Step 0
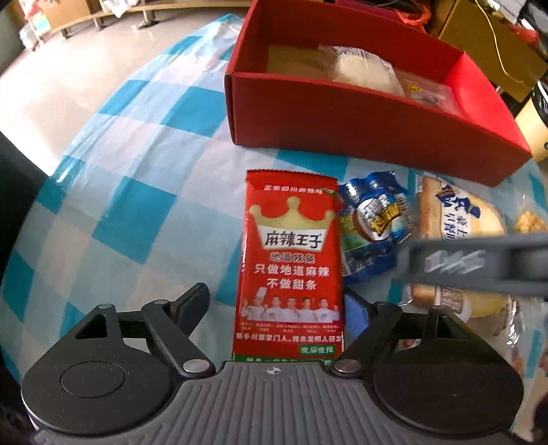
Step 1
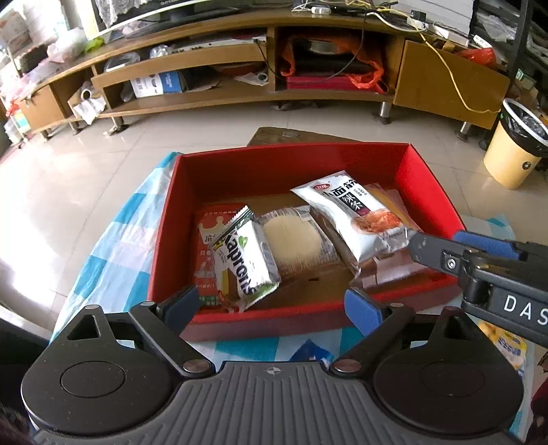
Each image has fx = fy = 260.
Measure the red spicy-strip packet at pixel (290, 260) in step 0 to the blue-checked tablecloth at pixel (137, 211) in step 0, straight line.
12.0 centimetres

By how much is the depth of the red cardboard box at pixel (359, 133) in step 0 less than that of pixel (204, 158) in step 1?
9.9 centimetres

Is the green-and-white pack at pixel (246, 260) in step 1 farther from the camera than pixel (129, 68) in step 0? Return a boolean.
False

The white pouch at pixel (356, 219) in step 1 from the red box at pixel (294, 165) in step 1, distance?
10.7 centimetres

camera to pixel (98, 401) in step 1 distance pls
3.8 centimetres

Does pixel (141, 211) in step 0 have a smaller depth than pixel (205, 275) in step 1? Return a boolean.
True

